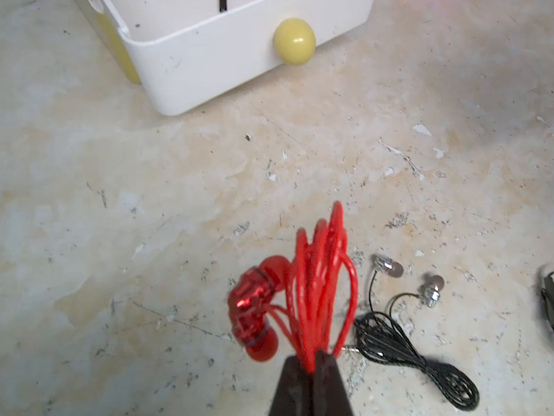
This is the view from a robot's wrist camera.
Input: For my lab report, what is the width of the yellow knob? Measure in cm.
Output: 3 centimeters
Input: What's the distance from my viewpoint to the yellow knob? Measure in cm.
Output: 22 centimeters
